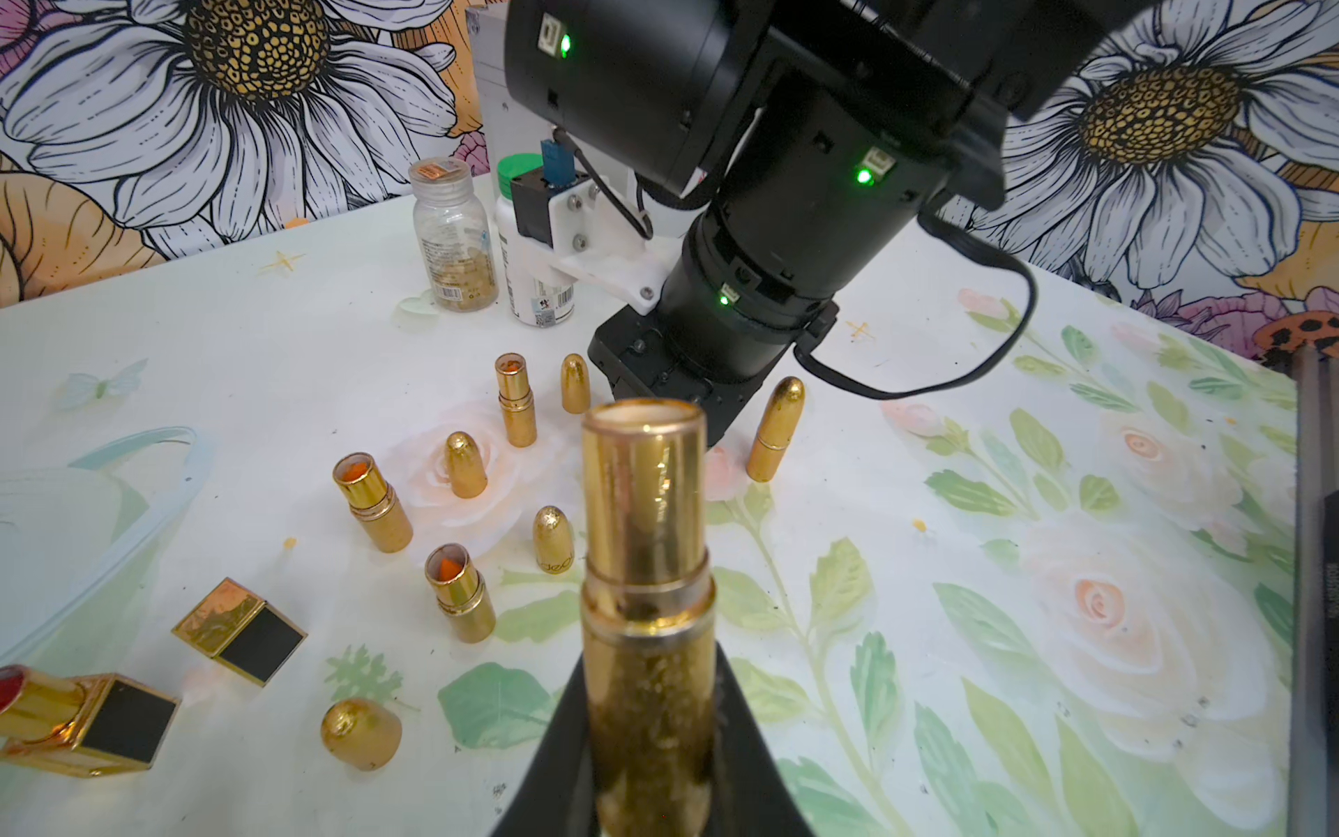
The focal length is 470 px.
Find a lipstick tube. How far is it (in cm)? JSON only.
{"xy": [513, 381], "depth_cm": 26.2}
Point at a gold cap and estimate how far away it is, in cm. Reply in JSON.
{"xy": [360, 727], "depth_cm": 17.1}
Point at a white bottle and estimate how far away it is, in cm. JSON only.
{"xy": [541, 303], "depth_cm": 35.9}
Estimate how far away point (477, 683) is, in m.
0.212
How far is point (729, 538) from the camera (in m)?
0.268
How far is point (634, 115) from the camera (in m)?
0.124
